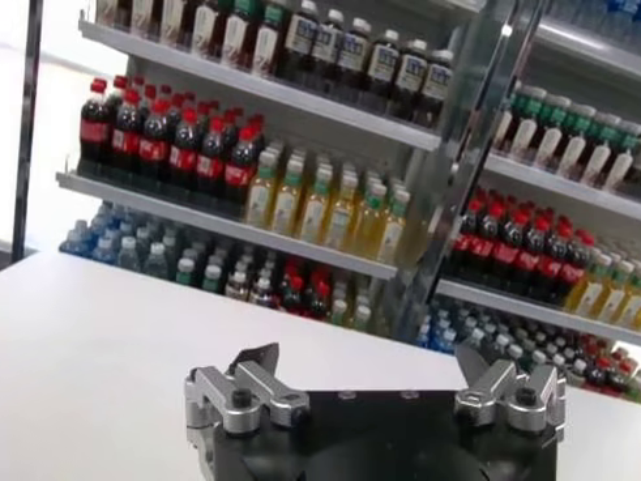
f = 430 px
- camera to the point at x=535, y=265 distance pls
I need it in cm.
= 119
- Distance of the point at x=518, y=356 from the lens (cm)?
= 122
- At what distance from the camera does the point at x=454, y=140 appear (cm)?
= 100
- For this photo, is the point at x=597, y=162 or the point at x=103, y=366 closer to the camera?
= point at x=103, y=366
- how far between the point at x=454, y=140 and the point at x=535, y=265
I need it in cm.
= 46
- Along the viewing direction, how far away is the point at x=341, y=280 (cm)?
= 135
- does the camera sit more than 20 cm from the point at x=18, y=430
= yes
